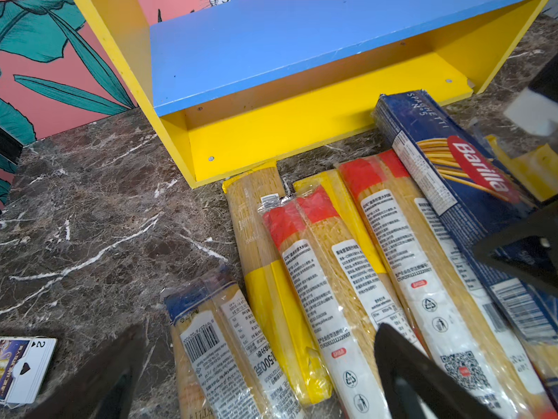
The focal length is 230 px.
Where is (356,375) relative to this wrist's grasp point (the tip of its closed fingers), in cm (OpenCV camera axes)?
(6.9, 7.3, 9.7)

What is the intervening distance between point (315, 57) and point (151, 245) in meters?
0.310

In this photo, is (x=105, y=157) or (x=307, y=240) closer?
(x=307, y=240)

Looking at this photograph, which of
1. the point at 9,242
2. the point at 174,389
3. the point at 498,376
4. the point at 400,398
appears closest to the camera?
the point at 400,398

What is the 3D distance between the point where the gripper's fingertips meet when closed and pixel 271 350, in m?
0.149

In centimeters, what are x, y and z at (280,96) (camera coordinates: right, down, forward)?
(0.1, -19.7, 43.5)

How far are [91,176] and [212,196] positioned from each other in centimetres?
24.1

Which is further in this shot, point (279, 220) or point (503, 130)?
point (503, 130)

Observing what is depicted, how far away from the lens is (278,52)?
0.272 metres

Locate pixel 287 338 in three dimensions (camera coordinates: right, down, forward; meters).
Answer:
(0.007, 0.119, 0.236)

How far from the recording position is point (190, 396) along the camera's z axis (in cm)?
21.6

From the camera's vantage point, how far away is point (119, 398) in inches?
3.06

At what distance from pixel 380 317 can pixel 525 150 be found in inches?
13.46

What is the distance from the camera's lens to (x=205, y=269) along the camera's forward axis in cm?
30.2

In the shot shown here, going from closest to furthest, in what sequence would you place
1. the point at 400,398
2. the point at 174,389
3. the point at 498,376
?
1. the point at 400,398
2. the point at 498,376
3. the point at 174,389

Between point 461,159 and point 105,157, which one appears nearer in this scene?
point 461,159

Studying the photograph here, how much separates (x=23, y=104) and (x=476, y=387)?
2.531 ft

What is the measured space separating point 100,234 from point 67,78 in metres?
0.325

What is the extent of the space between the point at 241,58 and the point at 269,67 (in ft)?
0.136

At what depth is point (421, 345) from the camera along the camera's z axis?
8.61 inches

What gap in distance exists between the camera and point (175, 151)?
297 mm

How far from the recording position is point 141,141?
426 millimetres

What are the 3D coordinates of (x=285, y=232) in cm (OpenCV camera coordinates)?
(0.6, 2.3, 25.8)

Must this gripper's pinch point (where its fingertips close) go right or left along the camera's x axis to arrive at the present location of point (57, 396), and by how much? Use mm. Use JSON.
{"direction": "left", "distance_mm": 49}

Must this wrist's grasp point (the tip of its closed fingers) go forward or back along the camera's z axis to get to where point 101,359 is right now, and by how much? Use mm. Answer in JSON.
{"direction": "back", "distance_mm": 26}

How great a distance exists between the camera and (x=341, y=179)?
316 millimetres

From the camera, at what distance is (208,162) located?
37.3cm
